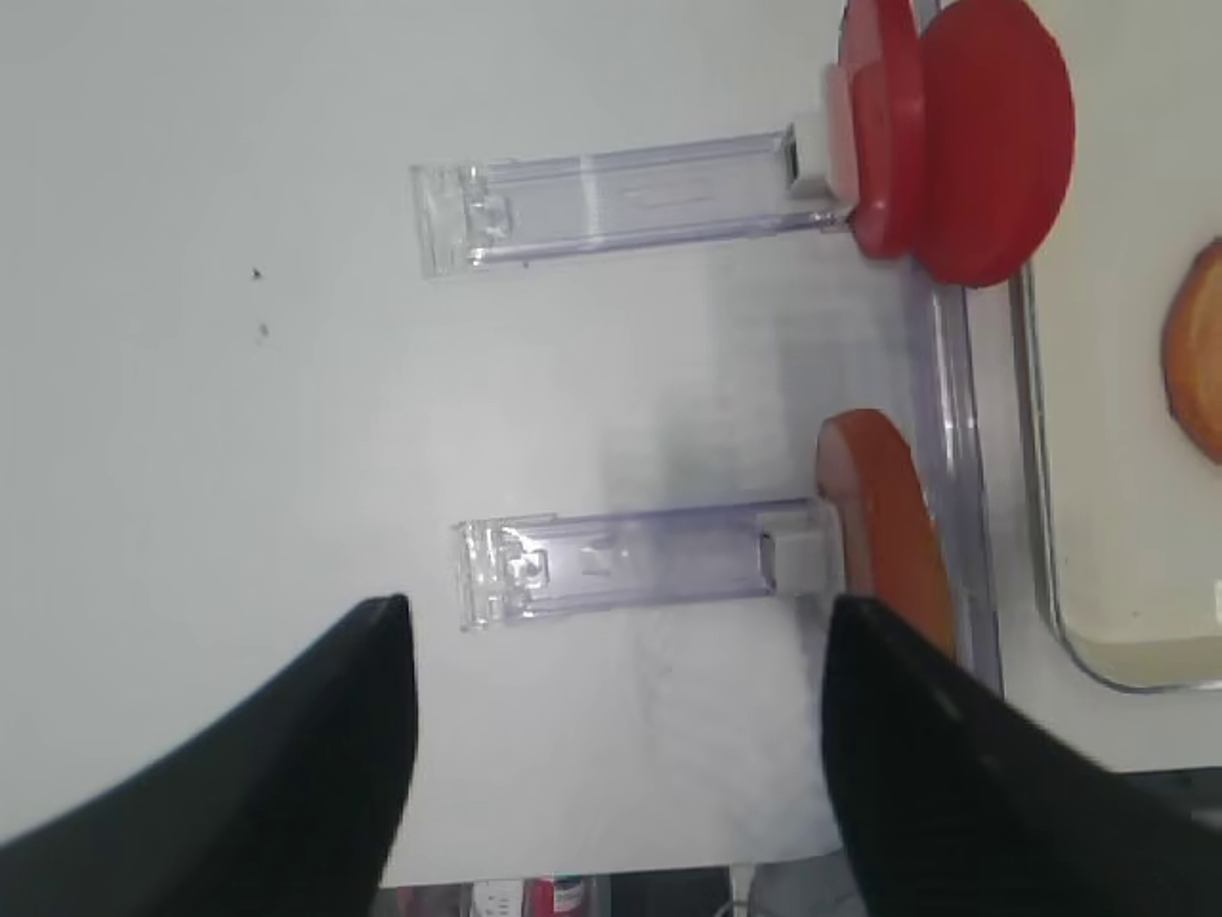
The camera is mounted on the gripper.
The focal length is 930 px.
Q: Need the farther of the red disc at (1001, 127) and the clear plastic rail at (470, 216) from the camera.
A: the clear plastic rail
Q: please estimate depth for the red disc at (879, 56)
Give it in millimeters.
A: approximately 257 millimeters
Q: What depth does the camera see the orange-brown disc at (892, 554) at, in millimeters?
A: approximately 233 millimeters
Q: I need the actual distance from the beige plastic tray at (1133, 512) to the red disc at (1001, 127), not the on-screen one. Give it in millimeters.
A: approximately 152 millimeters
